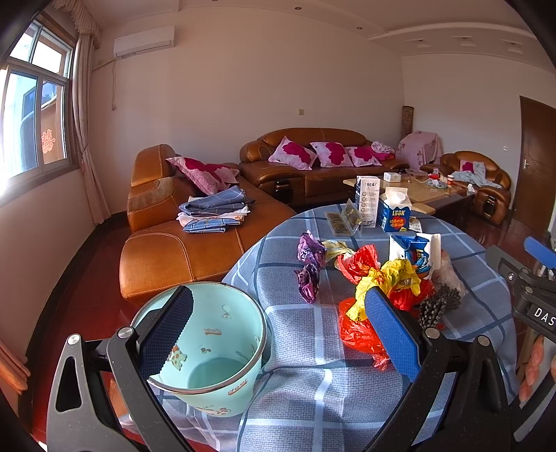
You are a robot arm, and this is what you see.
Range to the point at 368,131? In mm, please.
Roughly 3331 millimetres.
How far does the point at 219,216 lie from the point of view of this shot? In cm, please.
Maybe 103.6 centimetres.
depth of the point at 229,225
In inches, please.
The depth is 41.3 inches.
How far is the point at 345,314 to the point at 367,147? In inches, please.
That's roughly 124.3 inches.
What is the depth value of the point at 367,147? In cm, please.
Approximately 282.6 centimetres.
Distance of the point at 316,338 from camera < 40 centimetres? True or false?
True.
